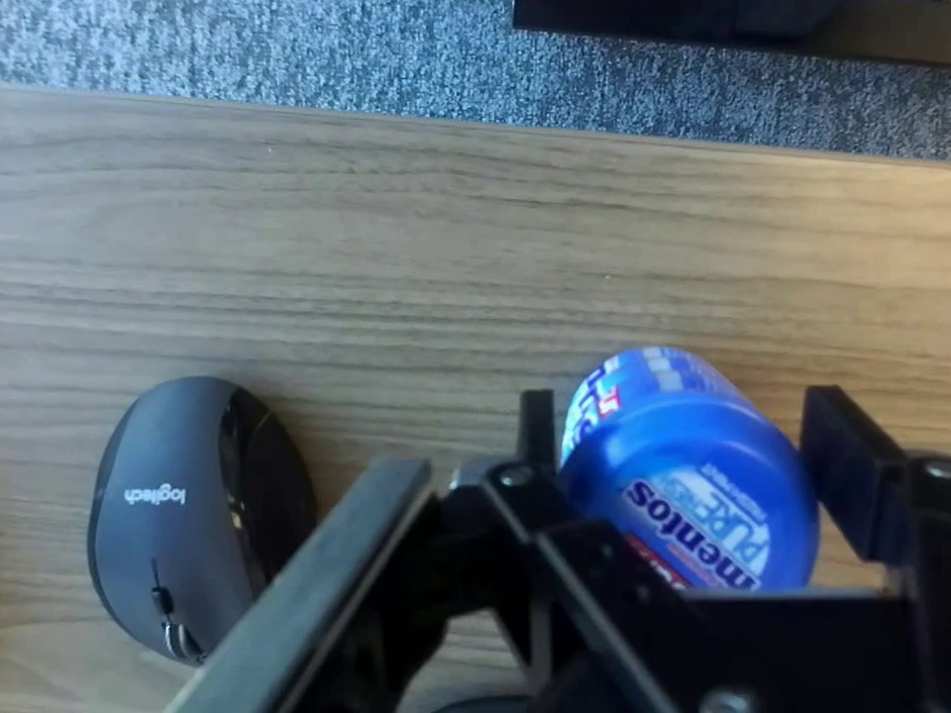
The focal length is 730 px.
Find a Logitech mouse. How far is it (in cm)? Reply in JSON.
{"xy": [203, 506], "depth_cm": 22.3}
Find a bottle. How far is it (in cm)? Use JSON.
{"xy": [683, 468], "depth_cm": 13.9}
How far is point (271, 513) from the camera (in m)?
0.239
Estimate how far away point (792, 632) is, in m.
0.090
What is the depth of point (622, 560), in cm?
9.5
